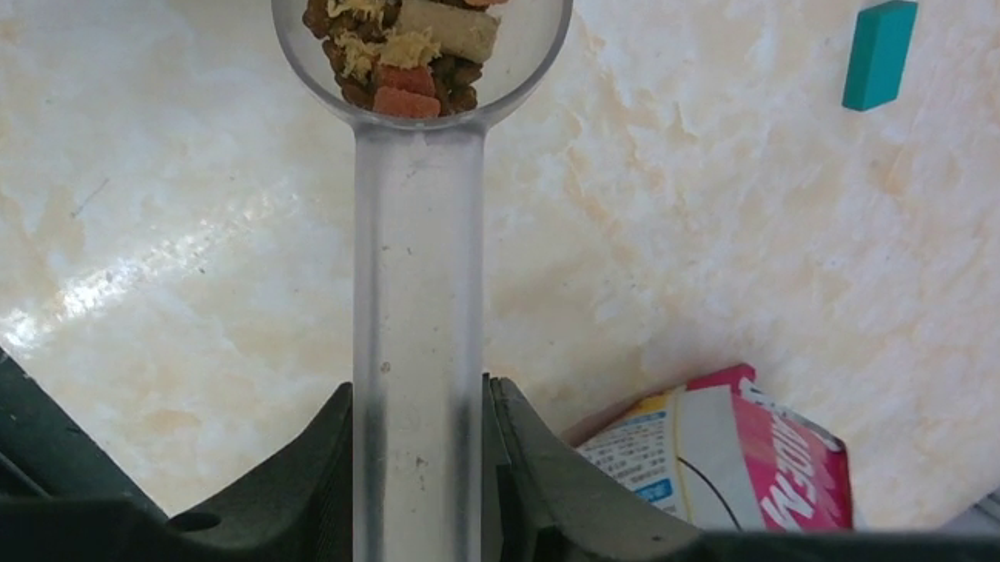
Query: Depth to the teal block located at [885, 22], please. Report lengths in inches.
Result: 12.8
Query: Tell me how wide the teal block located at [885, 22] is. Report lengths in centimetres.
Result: 2.8
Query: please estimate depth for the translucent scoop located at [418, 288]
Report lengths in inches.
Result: 4.8
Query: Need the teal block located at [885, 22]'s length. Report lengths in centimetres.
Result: 5.2
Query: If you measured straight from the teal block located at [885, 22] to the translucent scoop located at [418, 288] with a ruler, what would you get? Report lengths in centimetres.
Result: 33.2
